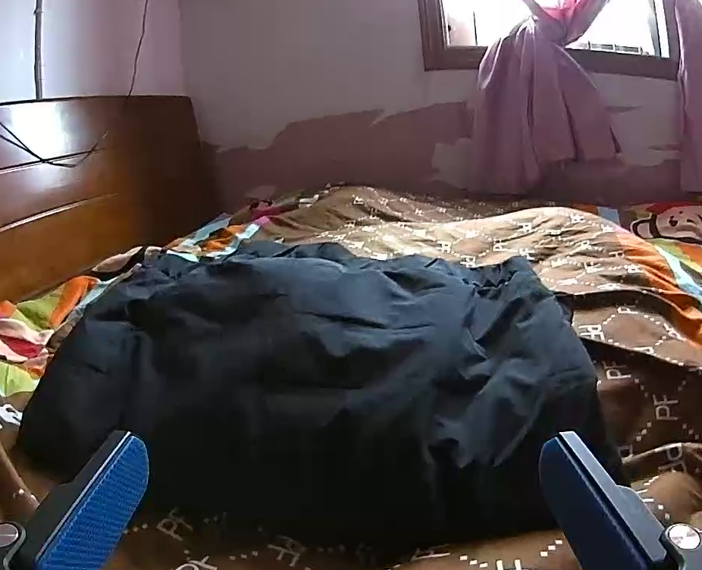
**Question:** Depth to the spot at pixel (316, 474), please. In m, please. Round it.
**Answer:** 0.31 metres

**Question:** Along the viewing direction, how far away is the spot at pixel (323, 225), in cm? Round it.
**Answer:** 120 centimetres

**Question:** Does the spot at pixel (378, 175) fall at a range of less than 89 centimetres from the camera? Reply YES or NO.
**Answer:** NO

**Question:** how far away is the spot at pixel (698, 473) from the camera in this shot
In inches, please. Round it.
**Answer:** 12 inches

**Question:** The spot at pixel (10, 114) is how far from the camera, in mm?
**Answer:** 858 millimetres

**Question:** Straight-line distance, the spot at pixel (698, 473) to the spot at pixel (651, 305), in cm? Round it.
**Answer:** 26 centimetres

